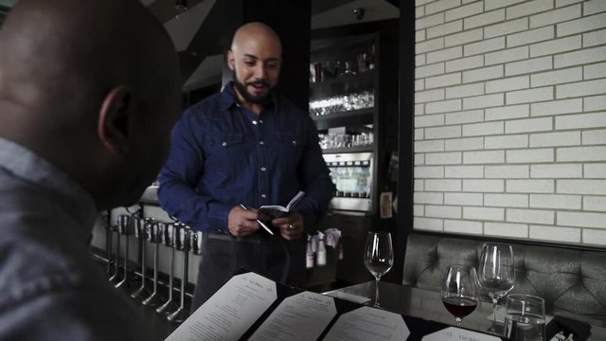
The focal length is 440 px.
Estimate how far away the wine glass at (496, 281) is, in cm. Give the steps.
Opposite edges: (496, 242), (496, 332)
Physical size ≈ 27.3 cm
Size in the image = 332 - 242 = 90 px
Distance = focal length × physical size / size in the image = 440 × 27.3 / 90 = 133.5 cm
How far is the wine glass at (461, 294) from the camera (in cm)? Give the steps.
Opposite edges: (457, 264), (460, 324)
Physical size ≈ 16.5 cm
Size in the image = √((460 - 457)² + (324 - 264)²) = 60 px
Distance = focal length × physical size / size in the image = 440 × 16.5 / 60 = 121.0 cm
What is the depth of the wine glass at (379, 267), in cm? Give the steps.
Opposite edges: (378, 231), (378, 307)
Physical size ≈ 26.9 cm
Size in the image = 307 - 231 = 76 px
Distance = focal length × physical size / size in the image = 440 × 26.9 / 76 = 155.7 cm
